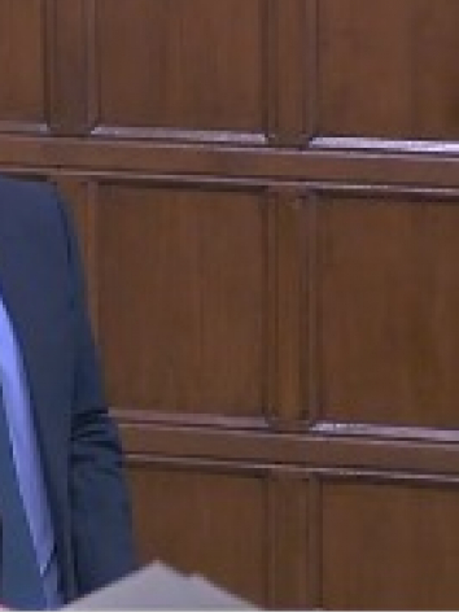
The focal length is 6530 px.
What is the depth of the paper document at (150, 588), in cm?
591.8
